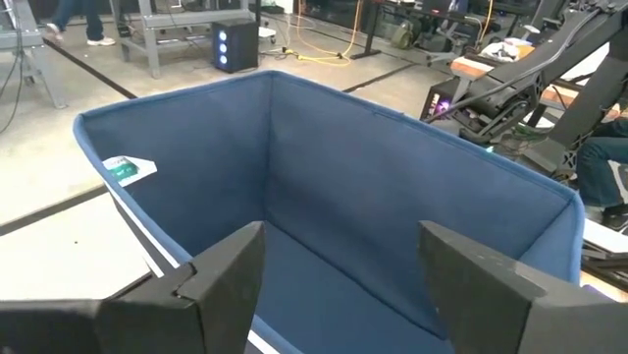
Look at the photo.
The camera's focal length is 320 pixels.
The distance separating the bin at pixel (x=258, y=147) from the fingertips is thirty-eight centimetres.
